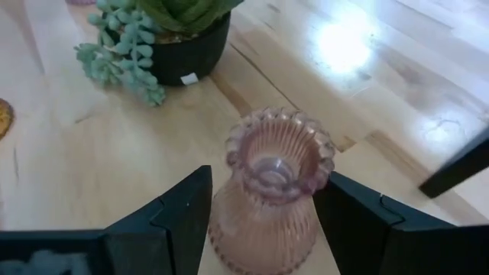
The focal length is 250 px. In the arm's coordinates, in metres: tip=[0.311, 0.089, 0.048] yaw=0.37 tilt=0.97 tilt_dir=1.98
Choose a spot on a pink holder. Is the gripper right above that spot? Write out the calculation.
Pink holder: at (269, 192)
Spot straight below the gripper: (267, 177)
Gap right in the image ≈ 0.000 m
Gap up in the image ≈ -0.015 m
Image right, in the arm's axes = (cos(yaw), sin(yaw)) = (cos(0.37), sin(0.37)) = (0.932, 0.362)
Image up, in the arm's axes = (-sin(yaw), cos(yaw)) = (-0.362, 0.932)
Move = gap right × image right + gap up × image up = 0.000 × (0.932, 0.362) + (-0.015) × (-0.362, 0.932) = (0.005, -0.014) m
New position = tip + move = (0.311, 0.089) + (0.005, -0.014) = (0.316, 0.075) m
Length of the move = √(0.005² + (-0.014)²) = 0.015 m
Lined up (within 0.02 m)? 0.015 < 0.02, so yes
